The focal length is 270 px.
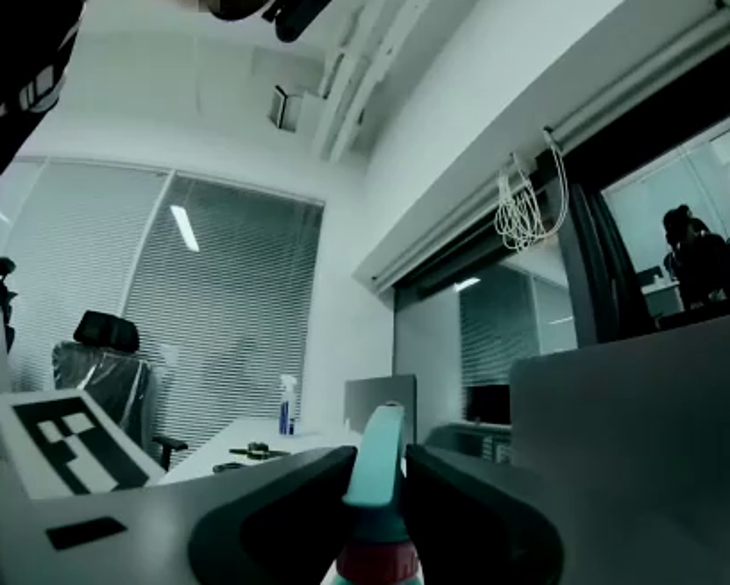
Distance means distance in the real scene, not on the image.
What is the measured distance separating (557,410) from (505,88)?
3.063 ft

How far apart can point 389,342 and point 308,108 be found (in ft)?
6.253

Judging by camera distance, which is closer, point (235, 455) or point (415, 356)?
point (235, 455)

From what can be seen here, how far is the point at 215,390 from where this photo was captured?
4.585 ft

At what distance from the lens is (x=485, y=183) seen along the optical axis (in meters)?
0.973

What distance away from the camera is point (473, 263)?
1489mm

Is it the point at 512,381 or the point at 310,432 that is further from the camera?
the point at 310,432

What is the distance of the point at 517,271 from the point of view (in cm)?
165.8

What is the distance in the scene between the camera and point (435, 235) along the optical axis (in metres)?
1.285

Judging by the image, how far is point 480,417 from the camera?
1.511 m

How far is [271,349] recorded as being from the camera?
1588 mm

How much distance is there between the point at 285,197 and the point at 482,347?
1.761 m

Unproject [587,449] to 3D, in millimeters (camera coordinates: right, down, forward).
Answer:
(269, 187, 236)

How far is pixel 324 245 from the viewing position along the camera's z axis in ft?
6.302

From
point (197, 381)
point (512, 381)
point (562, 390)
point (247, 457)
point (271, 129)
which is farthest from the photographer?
point (271, 129)

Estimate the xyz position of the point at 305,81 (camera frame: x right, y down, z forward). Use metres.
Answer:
(-0.546, -1.882, 2.104)

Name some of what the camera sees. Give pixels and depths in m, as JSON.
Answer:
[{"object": "pink collar", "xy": [380, 559], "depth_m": 0.068}]

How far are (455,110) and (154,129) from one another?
2216 mm
